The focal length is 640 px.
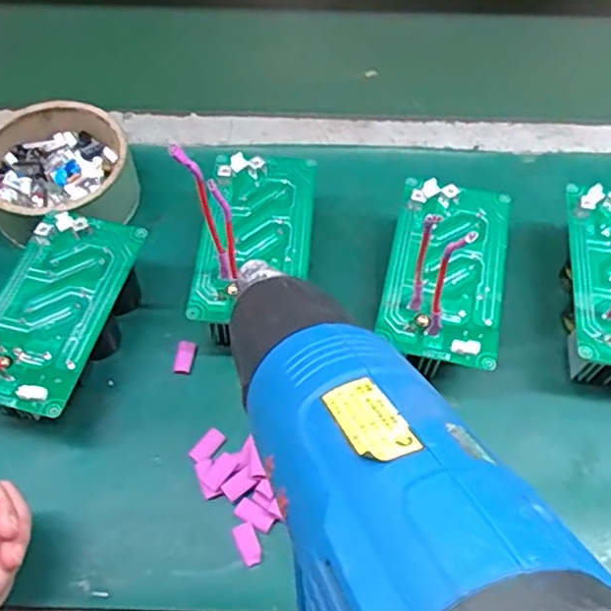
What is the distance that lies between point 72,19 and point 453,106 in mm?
488

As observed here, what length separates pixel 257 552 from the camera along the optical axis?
15.51 inches

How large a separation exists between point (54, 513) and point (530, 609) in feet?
1.148

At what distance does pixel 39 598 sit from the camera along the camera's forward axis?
0.375 meters

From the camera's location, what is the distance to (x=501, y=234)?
1.571 ft

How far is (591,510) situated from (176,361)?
0.975 feet

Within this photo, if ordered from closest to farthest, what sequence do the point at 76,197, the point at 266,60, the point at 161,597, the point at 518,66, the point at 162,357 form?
the point at 161,597, the point at 162,357, the point at 76,197, the point at 518,66, the point at 266,60

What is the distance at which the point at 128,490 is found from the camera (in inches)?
16.38

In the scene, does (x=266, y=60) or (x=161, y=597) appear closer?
(x=161, y=597)

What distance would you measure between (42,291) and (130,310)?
7.6 centimetres

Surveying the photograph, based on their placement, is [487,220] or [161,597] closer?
[161,597]

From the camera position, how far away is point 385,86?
667 mm

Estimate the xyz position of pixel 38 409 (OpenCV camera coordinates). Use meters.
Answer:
(-0.167, 0.065, 0.391)

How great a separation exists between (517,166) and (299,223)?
0.232 meters

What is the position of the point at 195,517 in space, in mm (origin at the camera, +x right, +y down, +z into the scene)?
(-71, 137, 407)

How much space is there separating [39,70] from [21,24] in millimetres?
111

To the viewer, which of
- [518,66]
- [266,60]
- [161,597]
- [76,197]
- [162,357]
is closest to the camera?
[161,597]

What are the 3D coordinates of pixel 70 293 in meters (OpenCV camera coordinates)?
(-0.164, -0.009, 0.437)

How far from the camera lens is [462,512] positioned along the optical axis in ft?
0.543

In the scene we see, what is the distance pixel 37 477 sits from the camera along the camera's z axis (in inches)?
16.55

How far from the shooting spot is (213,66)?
3.089 ft

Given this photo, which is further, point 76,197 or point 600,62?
point 600,62

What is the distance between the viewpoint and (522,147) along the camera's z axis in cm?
59.6
